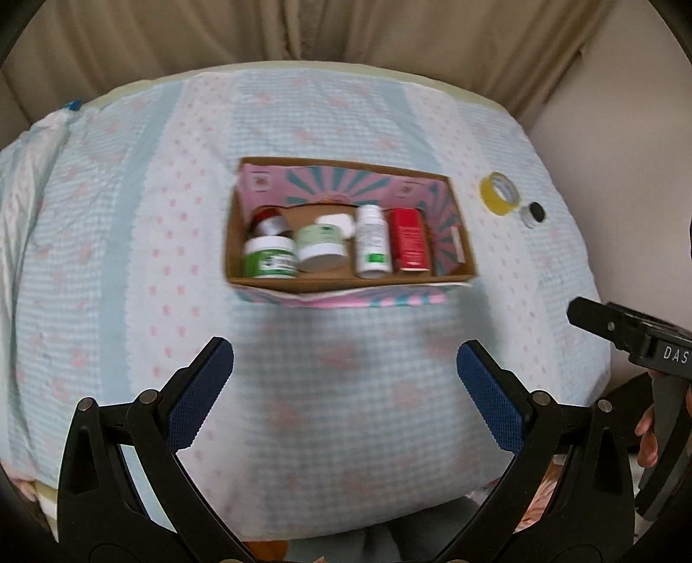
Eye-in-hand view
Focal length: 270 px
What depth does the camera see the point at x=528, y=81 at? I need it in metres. Approx. 0.645 metres.
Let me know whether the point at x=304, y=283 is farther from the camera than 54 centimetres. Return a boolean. False
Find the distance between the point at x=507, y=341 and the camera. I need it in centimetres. Approx. 40.0 centimetres.
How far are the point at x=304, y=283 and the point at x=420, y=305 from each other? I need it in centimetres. Approx. 19.7 centimetres.
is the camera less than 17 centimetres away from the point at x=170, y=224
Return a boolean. False
